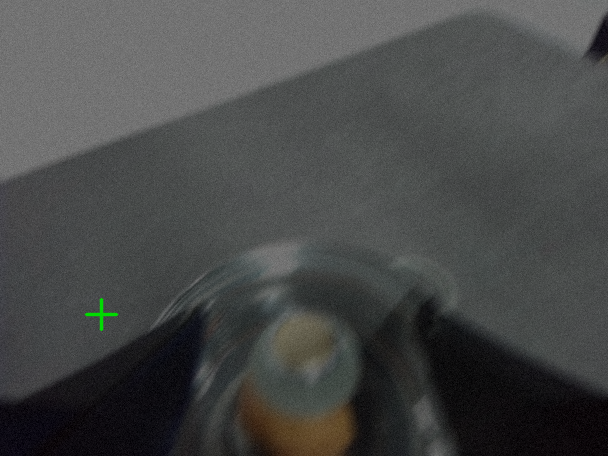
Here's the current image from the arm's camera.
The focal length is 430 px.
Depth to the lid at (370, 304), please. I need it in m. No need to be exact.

0.38

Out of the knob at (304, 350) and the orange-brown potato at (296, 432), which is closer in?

knob

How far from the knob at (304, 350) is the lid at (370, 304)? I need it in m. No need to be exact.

0.13

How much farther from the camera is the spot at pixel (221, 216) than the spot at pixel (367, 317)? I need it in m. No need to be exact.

0.21

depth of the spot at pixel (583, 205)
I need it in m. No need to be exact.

0.60

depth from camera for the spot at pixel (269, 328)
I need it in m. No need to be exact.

0.27

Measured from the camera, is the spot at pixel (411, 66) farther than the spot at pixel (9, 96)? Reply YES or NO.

YES

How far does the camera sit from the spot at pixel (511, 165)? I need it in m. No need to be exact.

0.66

